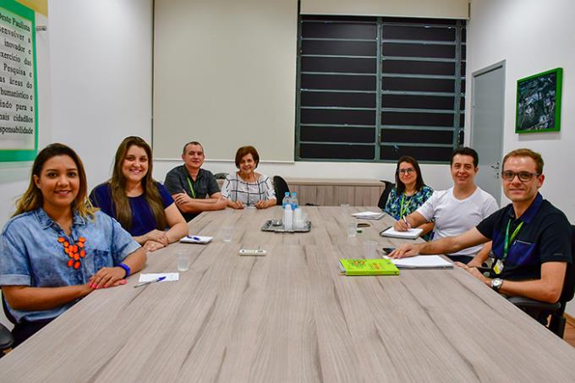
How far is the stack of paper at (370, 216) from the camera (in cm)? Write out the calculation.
Edges: (351, 214), (384, 216)
Real span ≈ 28.4 cm
Apparent span = √((384 − 351)² + (216 − 214)²) = 33 px
Focal length ≈ 430 px
Depth = focal length × real span ÷ apparent span = 430 × 28.4 ÷ 33 = 370.1 cm
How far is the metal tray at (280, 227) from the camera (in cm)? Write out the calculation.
Edges: (261, 226), (311, 227)
Real span ≈ 36.0 cm
Apparent span = √((311 − 261)² + (227 − 226)²) = 50 px
Depth = focal length × real span ÷ apparent span = 430 × 36.0 ÷ 50 = 309.6 cm
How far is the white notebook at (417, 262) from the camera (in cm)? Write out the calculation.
Edges: (391, 261), (452, 262)
Real span ≈ 30.7 cm
Apparent span = √((452 − 391)² + (262 − 261)²) = 61 px
Depth = focal length × real span ÷ apparent span = 430 × 30.7 ÷ 61 = 216.4 cm
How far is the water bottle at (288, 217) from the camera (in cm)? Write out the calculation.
Edges: (288, 203), (287, 231)
Real span ≈ 19.8 cm
Apparent span = √((288 − 287)² + (231 − 203)²) = 28 px
Depth = focal length × real span ÷ apparent span = 430 × 19.8 ÷ 28 = 304.1 cm
